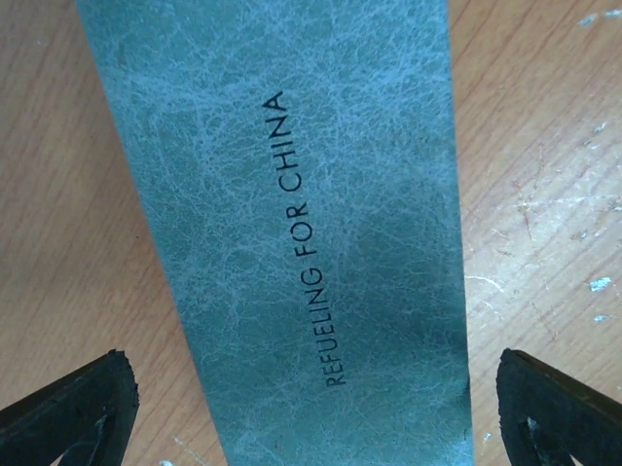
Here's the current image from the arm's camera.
the point at x=177, y=228 camera distance (mm) = 78
the point at x=563, y=383 depth (from camera) (mm) = 73
the point at x=559, y=116 camera depth (mm) = 104
